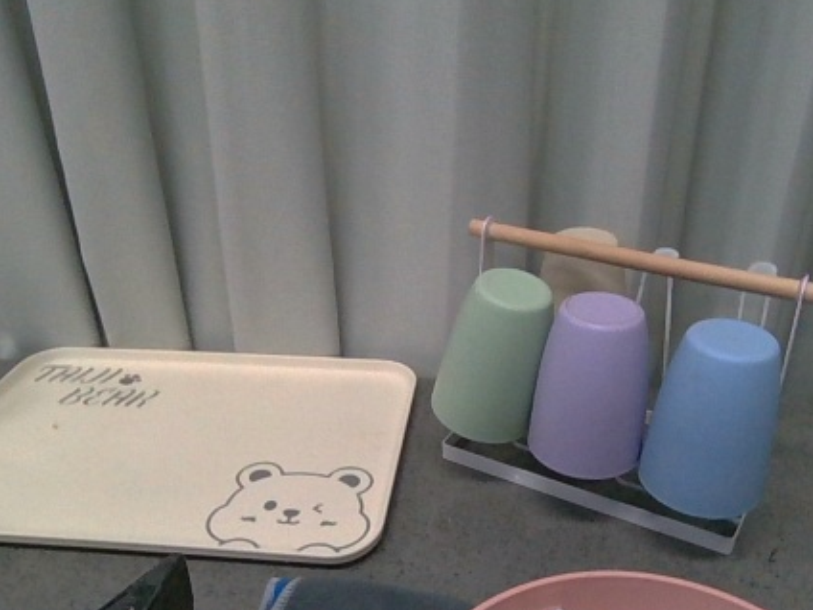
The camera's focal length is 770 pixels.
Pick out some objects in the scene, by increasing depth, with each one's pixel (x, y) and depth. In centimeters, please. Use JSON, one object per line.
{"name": "plastic cup", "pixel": [706, 453], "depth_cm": 44.9}
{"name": "plastic cup", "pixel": [591, 394], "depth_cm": 47.6}
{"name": "plastic cup", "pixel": [482, 392], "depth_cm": 52.3}

